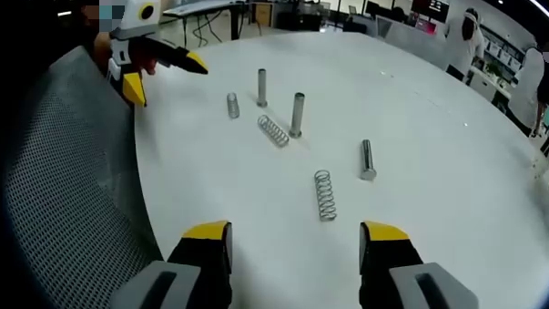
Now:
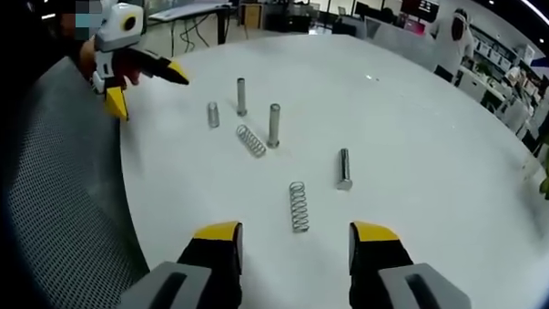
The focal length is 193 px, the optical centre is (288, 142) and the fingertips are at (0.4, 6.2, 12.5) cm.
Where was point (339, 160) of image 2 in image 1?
[362, 150]
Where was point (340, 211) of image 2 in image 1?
[363, 202]
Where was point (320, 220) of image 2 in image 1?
[346, 209]
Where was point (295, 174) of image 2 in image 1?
[319, 164]
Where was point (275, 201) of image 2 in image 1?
[299, 191]
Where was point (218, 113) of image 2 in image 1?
[237, 104]
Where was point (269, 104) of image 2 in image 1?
[293, 93]
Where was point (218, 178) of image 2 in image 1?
[239, 167]
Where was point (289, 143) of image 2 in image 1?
[312, 134]
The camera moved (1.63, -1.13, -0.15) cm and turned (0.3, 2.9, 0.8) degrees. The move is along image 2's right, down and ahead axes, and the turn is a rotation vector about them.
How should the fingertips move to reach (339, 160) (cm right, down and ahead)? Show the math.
Match in image 1: (362, 150)
Lens distortion: too large to triangulate
Estimated depth ≈ 23.6 cm
Right of the camera ≈ 6.4 cm
Down from the camera ≈ 2.3 cm
From the fingertips = (right, down, depth) − fingertips = (6.4, 2.3, 23.6) − (0.4, 6.2, 12.5) = (6.0, -3.9, 11.1) cm
Between the fingers? no
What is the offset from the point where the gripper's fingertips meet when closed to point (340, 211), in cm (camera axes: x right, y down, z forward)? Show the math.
Match in image 1: (363, 202)
Lens distortion: too large to triangulate
Estimated depth ≈ 18.7 cm
Right of the camera ≈ 5.3 cm
Down from the camera ≈ 7.2 cm
From the fingertips = (right, down, depth) − fingertips = (5.3, 7.2, 18.7) − (0.4, 6.2, 12.5) = (4.9, 1.0, 6.2) cm
Between the fingers? no
